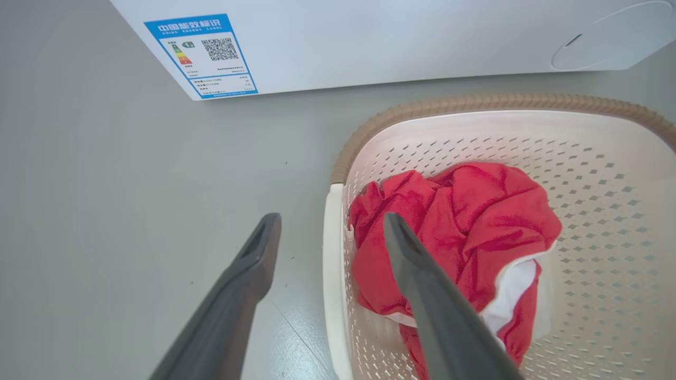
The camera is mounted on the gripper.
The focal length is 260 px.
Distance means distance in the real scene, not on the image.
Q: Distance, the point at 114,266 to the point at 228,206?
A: 15.8 centimetres
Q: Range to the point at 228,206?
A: 33.1 centimetres
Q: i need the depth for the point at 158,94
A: 36.7 centimetres
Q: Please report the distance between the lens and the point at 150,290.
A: 30.8 centimetres
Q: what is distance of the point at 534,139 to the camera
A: 23.8 centimetres
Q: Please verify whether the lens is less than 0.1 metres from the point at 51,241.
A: no
